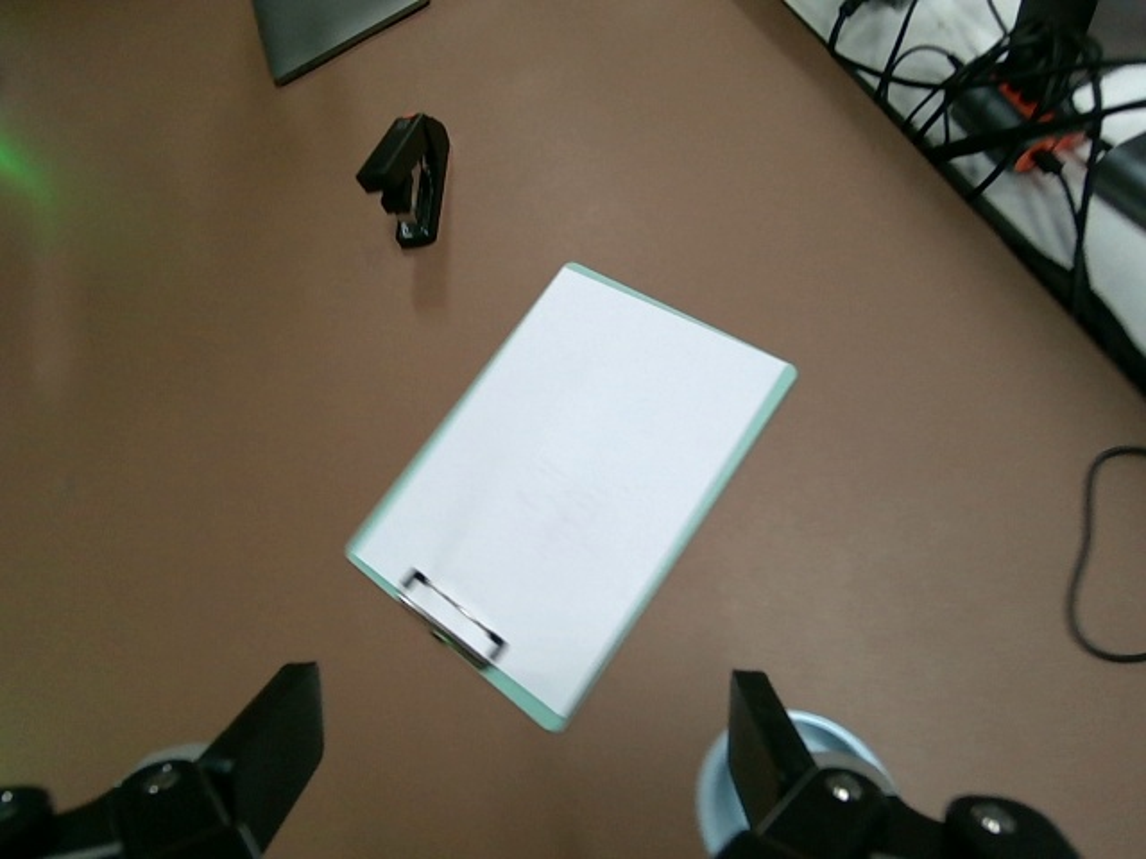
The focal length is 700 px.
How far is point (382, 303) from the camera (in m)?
0.64
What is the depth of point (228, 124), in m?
0.82
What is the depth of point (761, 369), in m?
0.51
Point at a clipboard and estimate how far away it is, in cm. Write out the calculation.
Location: (547, 509)
Edge pixels: (450, 644), (674, 312)
Size in the image = √((674 − 450)² + (644 − 312)²) = 400 px
True size ≈ 30.4 cm
Distance from the camera = focal length × true size / size in the image = 700 × 30.4 / 400 = 53.2 cm
